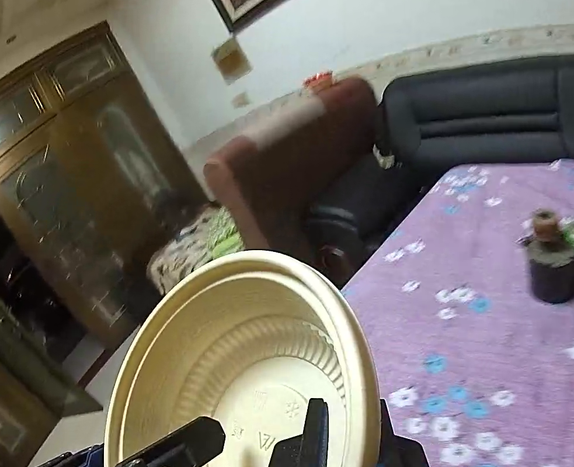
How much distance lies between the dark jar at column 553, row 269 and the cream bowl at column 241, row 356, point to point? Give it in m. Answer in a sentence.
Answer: The segment joining the dark jar at column 553, row 269 and the cream bowl at column 241, row 356 has a length of 0.31 meters.
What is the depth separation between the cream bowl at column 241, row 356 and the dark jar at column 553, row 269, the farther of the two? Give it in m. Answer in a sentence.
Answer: Compared with the cream bowl at column 241, row 356, the dark jar at column 553, row 269 is farther from the lens by 0.11 meters.
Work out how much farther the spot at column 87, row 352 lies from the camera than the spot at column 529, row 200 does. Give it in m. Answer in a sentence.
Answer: Relative to the spot at column 529, row 200, the spot at column 87, row 352 is further back by 2.57 meters.
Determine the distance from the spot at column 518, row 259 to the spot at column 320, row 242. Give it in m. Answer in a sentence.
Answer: From the spot at column 518, row 259 to the spot at column 320, row 242 it is 1.13 meters.
